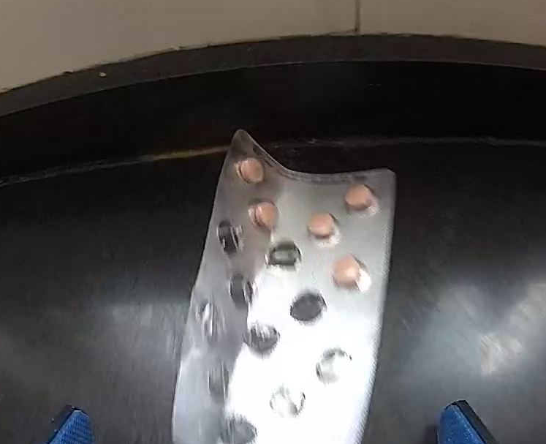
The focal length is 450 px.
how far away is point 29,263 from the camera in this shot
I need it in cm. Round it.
Approximately 15 cm
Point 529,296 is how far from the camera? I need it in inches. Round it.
Approximately 5 in
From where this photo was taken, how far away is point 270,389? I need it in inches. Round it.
Approximately 5 in
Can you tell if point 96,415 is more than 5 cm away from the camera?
Yes
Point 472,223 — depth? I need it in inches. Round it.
Approximately 6 in
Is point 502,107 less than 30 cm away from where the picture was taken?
Yes
